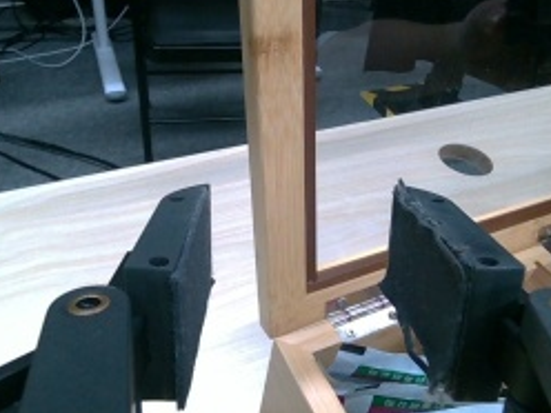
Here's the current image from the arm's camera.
**Question:** depth check: the hinge near x=356, y=309 vs pixel x=127, y=343, which is farther
Tell me briefly.
**Answer:** The hinge near x=356, y=309, I'd say.

**Question:** Depth ordering question: pixel x=61, y=311 in front of pixel x=278, y=265 relative to the camera? Yes or no?
**Answer:** Yes.

**Question:** Could you estimate how far pixel x=85, y=58 is from the camera, in meters? No need to be exact. Tell me briefly.
**Answer:** 1.79m.

**Question:** how much deeper in the frame is pixel x=63, y=156 than pixel x=347, y=287
Report lengths in meters. No need to be exact. Answer in a sentence.
**Answer:** Pixel x=63, y=156 sits 1.15m further back.

**Question:** Can you tell how far pixel x=163, y=263 is from the camera, in meters? No need to be exact. Tell me briefly.
**Answer:** About 0.08m from the camera.

